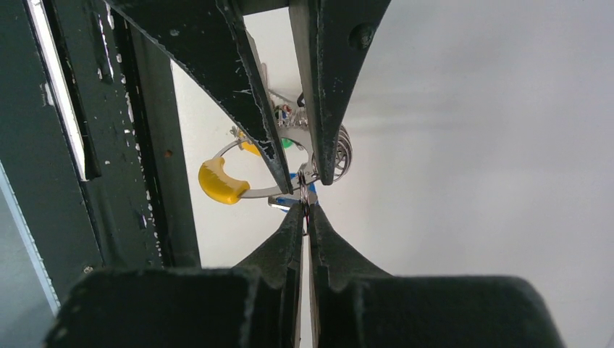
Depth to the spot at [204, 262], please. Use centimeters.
36.6 cm
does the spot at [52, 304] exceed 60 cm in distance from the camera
no
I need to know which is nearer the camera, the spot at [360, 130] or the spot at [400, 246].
the spot at [360, 130]
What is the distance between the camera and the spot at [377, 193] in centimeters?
36.6 cm
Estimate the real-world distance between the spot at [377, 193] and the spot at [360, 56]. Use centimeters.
29.0 cm
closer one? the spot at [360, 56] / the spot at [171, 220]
the spot at [360, 56]
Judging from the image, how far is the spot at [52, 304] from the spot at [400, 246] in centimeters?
41.6 cm
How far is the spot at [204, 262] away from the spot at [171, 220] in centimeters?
6.3 cm
